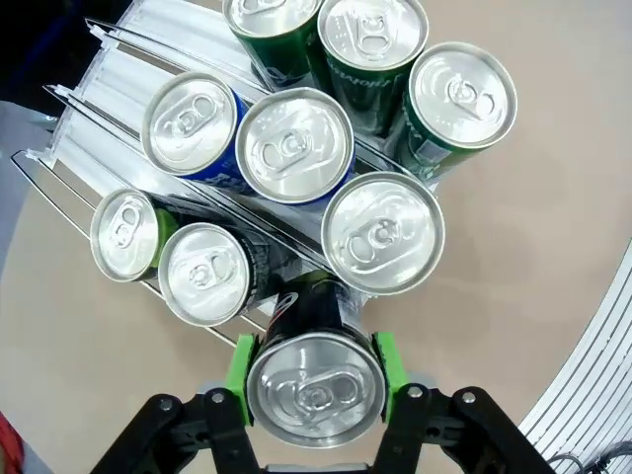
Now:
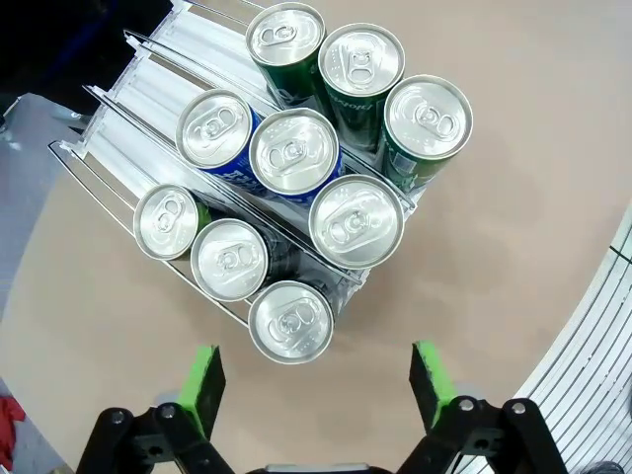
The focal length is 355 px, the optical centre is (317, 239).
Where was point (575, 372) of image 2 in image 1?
[593, 357]
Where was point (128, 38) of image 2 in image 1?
[92, 27]
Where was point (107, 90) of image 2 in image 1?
[72, 88]
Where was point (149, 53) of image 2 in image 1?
[117, 43]
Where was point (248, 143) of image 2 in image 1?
[233, 138]
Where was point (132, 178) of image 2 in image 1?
[110, 187]
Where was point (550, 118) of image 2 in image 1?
[568, 91]
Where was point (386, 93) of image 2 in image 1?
[408, 65]
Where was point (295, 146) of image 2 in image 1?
[296, 138]
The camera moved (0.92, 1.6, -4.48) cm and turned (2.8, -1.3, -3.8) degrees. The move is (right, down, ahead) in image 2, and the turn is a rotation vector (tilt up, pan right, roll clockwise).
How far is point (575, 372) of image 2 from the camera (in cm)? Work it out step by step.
Match in image 1: (593, 357)
Lens distortion: too large to triangulate
Depth ≈ 41.8 cm
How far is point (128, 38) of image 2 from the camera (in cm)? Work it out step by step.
Match in image 1: (92, 27)
Lens distortion: too large to triangulate
Depth ≈ 33.2 cm
